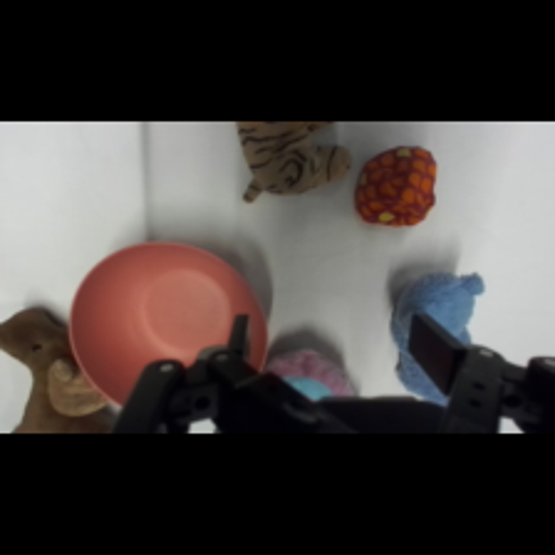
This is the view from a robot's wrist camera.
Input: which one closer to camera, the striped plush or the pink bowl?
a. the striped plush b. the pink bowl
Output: a
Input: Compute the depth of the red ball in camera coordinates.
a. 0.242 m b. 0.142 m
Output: a
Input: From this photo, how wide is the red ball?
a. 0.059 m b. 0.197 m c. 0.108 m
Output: a
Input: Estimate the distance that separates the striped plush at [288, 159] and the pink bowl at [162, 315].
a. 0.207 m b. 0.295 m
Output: a
